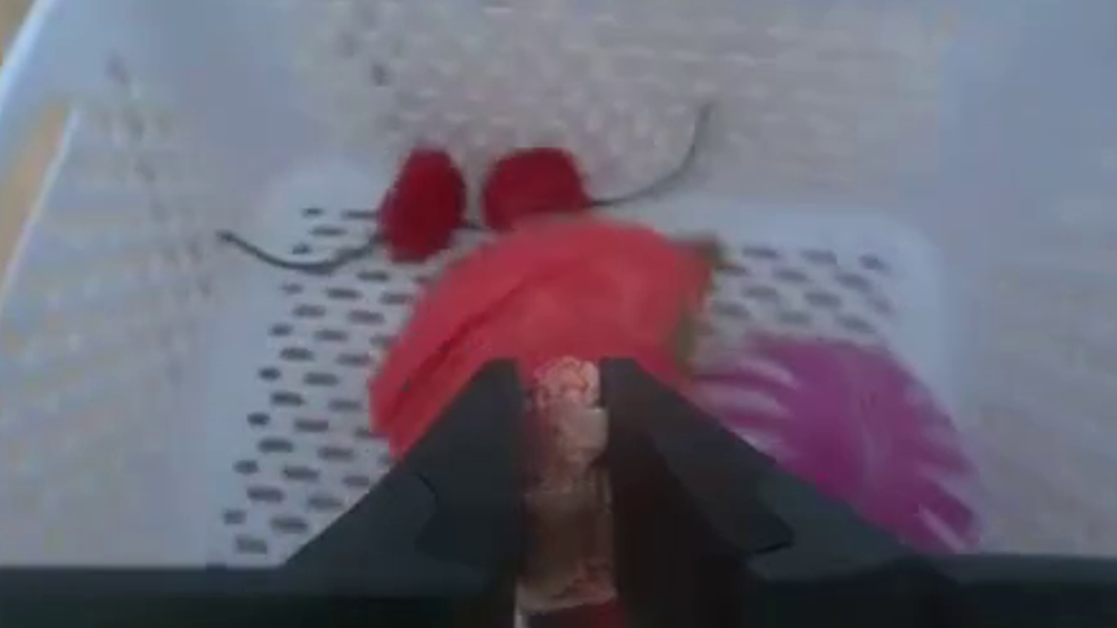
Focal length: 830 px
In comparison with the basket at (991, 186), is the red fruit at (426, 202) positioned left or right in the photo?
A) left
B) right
A
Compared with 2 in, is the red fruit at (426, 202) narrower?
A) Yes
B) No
A
